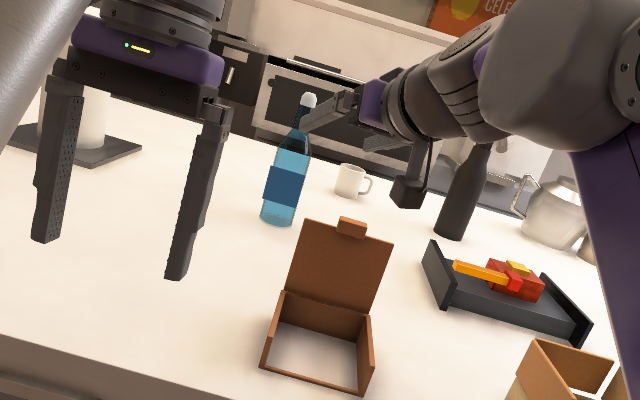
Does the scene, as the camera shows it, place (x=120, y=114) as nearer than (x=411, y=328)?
No

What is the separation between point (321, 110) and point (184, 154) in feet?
3.176

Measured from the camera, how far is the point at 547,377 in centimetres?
53.2

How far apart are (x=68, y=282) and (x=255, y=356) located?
0.280 meters

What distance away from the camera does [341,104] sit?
16.50 inches

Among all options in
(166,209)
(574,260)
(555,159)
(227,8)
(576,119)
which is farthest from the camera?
(555,159)

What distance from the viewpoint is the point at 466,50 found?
28.9 cm

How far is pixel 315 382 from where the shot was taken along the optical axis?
1.799 feet

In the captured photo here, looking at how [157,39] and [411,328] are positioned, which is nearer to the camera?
[157,39]

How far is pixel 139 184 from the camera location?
100.5 centimetres

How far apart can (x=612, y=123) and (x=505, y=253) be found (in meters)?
1.224

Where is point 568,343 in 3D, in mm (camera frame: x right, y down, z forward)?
(497, 287, 868)

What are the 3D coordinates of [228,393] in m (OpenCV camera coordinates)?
(-0.105, 0.221, 0.496)

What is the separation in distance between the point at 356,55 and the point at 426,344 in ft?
8.301

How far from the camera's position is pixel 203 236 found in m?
0.849

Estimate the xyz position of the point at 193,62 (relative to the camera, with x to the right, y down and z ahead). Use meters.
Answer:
(-0.073, -0.079, 0.250)

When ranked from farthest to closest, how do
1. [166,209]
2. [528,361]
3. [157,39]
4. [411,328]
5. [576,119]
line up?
[166,209] > [411,328] > [528,361] > [157,39] > [576,119]

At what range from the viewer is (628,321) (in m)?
0.182

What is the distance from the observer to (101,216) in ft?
2.646

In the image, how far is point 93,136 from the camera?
108.7cm

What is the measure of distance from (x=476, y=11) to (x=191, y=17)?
375.6 centimetres

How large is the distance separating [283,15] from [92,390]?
2793 mm

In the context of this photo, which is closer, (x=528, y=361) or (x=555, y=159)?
(x=528, y=361)
